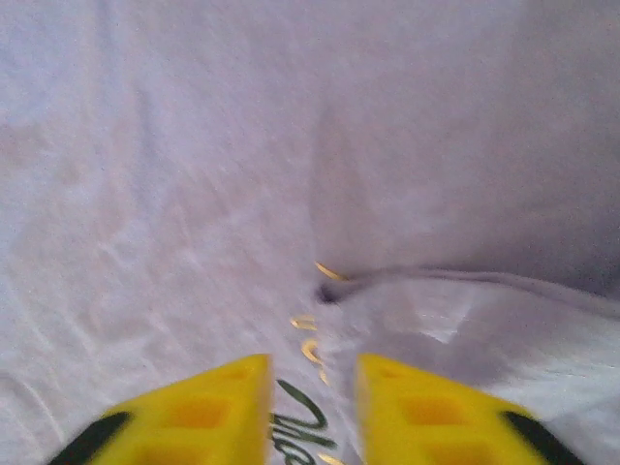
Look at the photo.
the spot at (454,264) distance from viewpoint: 13.9 cm.
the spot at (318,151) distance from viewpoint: 14.2 cm.
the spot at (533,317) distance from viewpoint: 13.6 cm.
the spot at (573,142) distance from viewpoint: 11.9 cm.
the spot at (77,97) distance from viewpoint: 16.4 cm.
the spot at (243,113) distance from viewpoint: 14.6 cm.
